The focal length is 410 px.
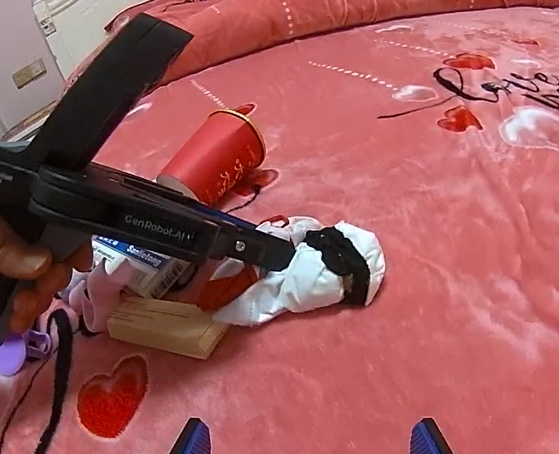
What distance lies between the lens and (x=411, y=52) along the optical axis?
2.091 ft

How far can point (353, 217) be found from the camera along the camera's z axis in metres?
0.293

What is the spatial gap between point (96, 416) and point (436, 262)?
0.749 ft

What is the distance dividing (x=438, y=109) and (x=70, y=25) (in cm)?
187.8

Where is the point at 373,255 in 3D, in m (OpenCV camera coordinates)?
(0.052, 0.015, 0.223)

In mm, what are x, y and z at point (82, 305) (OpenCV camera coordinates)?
(-151, 52, 283)

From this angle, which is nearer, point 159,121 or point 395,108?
point 395,108

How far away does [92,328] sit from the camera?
267mm

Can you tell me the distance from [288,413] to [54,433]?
155mm

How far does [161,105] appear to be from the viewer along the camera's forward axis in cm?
71.5

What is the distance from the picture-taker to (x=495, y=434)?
0.150m

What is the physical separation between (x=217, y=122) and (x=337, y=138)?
0.125 metres

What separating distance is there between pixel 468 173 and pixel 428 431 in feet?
0.859

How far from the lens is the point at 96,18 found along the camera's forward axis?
1.642 m

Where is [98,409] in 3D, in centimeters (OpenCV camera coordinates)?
(-11.4, 10.5, 21.5)

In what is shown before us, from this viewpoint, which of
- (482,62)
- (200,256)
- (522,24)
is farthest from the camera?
(522,24)

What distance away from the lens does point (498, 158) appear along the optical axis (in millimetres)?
320

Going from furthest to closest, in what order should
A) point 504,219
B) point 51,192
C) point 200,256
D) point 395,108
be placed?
1. point 395,108
2. point 504,219
3. point 200,256
4. point 51,192

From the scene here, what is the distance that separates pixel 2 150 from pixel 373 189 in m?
0.256

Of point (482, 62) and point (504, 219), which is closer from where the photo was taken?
point (504, 219)

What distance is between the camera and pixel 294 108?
0.509m

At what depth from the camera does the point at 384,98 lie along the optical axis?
1.572ft

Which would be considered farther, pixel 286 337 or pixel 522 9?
pixel 522 9
